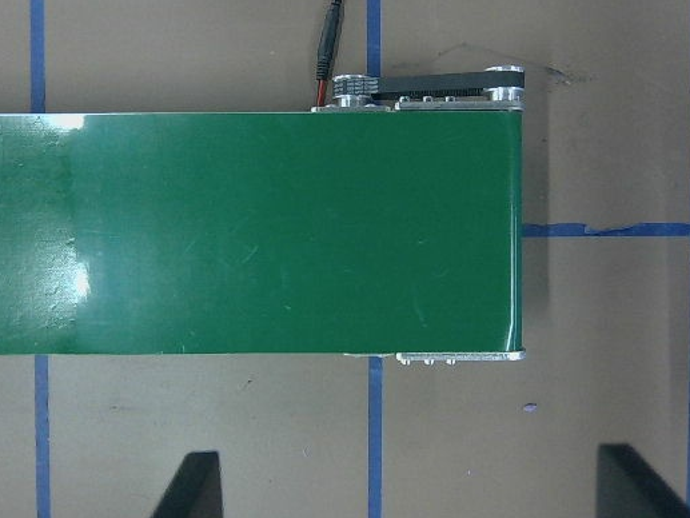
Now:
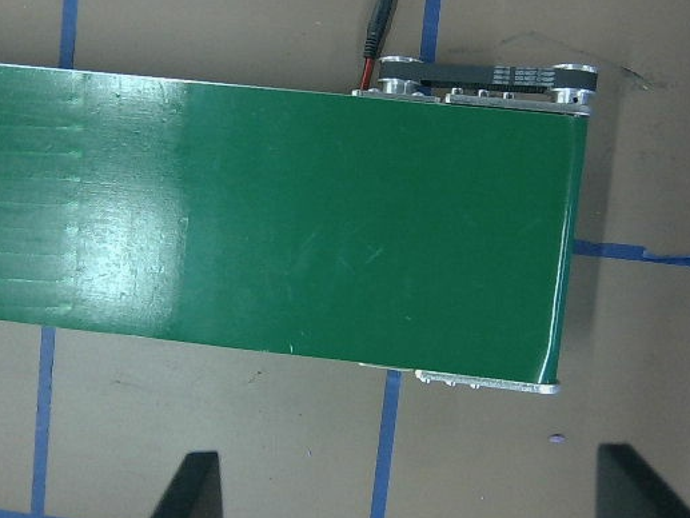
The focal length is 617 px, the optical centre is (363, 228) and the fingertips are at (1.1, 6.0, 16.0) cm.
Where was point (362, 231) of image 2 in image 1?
[326, 231]
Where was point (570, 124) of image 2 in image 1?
[506, 119]
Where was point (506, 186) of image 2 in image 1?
[456, 179]
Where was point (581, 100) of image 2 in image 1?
[512, 96]
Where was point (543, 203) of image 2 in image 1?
[490, 192]
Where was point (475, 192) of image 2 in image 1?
[429, 187]
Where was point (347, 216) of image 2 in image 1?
[313, 220]
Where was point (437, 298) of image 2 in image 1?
[405, 285]
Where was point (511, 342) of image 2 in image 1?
[477, 317]
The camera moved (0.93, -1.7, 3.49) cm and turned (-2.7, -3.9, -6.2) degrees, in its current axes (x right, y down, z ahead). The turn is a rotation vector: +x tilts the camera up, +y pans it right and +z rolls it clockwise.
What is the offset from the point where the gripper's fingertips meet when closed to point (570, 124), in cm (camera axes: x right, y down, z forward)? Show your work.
In image 1: (506, 119)
Lens distortion: small
Without the rotation = (506, 119) rotated by (2.7, 3.9, 6.2) degrees = (565, 105)
Disparity in y = 105 - 124 = -19 px
Pixels from centre = 105 - 228 = -123 px
Depth = (focal length * move down - pixels from centre * move ahead) / disparity = (617 * (-1.7) - (-123) * 3.49) / (-19) = (-1048.9 - (-429.27)) / (-19) = -619.63 / (-19) = 32.6 cm
Right of the camera = (x - centre x) * depth / focal length = (570 - 363) * 32.6 / 617 = 10.9 cm
Down from the camera = (y - centre y) * depth / focal length = (124 - 228) * 32.6 / 617 = -5.5 cm
Offset = (right, down, depth) - fingertips = (10.9, -5.5, 32.6) - (1.1, 6.0, 16.0) = (9.8, -11.5, 16.6) cm
Between the fingers? no
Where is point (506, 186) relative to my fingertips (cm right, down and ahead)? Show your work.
In image 1: (456, 179)
Lens distortion: small
Without the rotation = (456, 179) rotated by (2.7, 3.9, 6.2) degrees = (506, 162)
Disparity in y = 162 - 186 = -24 px
Pixels from centre = 162 - 228 = -66 px
Depth = (focal length * move down - pixels from centre * move ahead) / disparity = (617 * (-1.7) - (-66) * 3.49) / (-24) = (-1048.9 - (-230.34)) / (-24) = -818.56 / (-24) = 34.1 cm
Right of the camera = (x - centre x) * depth / focal length = (506 - 363) * 34.1 / 617 = 7.9 cm
Down from the camera = (y - centre y) * depth / focal length = (186 - 228) * 34.1 / 617 = -2.3 cm
Offset = (right, down, depth) - fingertips = (7.9, -2.3, 34.1) - (1.1, 6.0, 16.0) = (6.8, -8.3, 18.1) cm
Between the fingers? no
